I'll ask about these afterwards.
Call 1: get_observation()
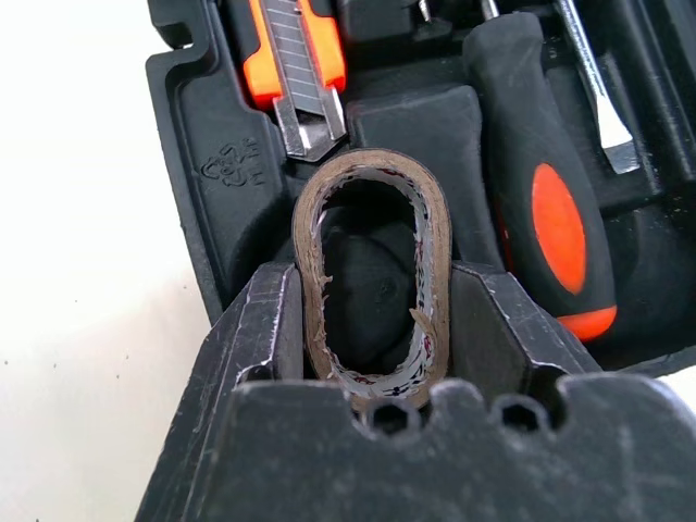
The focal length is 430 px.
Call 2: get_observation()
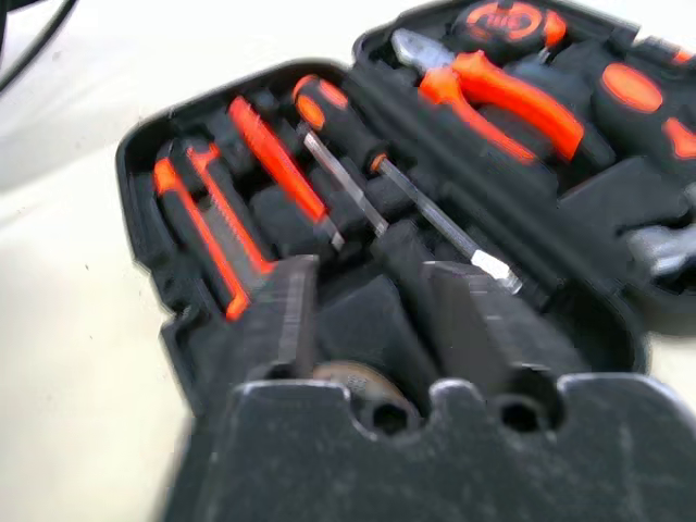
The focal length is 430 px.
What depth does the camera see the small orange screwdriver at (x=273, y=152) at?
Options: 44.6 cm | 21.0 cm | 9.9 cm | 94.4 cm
21.0 cm
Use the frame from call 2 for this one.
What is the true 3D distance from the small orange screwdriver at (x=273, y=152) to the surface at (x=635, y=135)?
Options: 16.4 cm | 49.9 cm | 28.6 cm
16.4 cm
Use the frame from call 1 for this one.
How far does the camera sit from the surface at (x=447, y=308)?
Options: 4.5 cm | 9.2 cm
9.2 cm
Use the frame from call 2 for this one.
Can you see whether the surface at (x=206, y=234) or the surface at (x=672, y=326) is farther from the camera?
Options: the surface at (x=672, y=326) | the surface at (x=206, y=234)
the surface at (x=206, y=234)
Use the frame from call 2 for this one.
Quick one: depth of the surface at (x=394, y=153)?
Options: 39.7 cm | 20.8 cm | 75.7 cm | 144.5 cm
20.8 cm
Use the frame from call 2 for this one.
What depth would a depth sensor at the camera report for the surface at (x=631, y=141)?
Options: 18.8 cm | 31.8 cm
18.8 cm
